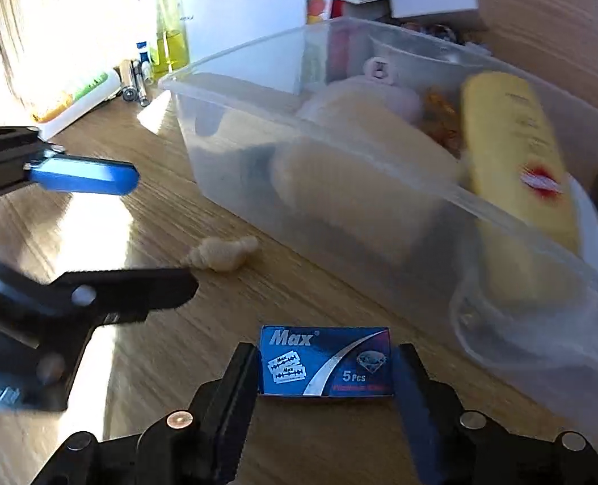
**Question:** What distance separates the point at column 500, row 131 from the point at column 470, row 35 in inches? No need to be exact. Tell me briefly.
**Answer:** Roughly 8in in a straight line.

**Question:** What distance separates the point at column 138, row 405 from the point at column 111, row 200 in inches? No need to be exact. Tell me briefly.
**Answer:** Roughly 5in in a straight line.

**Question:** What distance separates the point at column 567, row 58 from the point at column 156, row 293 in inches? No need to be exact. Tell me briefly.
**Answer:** Roughly 14in in a straight line.

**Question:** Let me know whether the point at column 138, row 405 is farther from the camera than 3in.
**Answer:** yes

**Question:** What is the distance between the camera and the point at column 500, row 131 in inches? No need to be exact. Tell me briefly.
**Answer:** Roughly 4in from the viewpoint.

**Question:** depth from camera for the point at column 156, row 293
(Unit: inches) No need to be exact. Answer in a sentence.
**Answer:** The depth is 5in.

